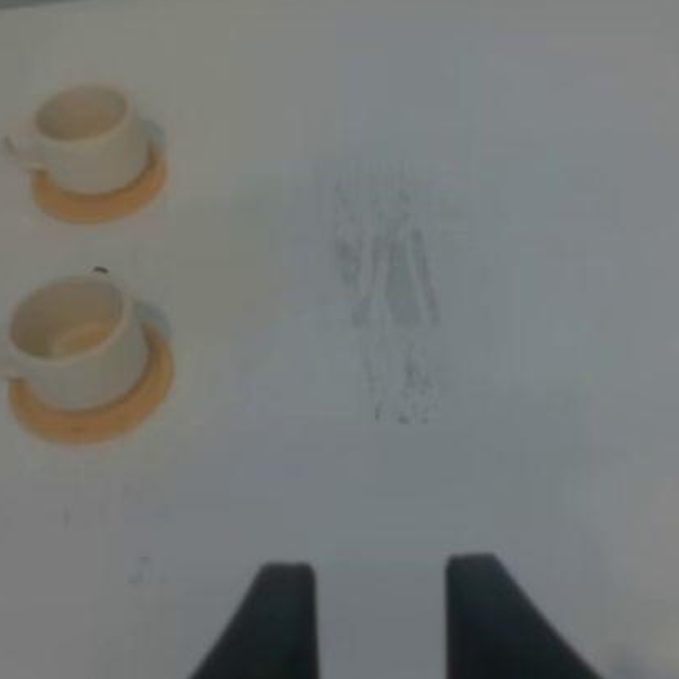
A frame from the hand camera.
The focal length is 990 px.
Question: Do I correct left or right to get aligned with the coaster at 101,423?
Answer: left

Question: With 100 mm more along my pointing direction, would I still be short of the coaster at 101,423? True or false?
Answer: true

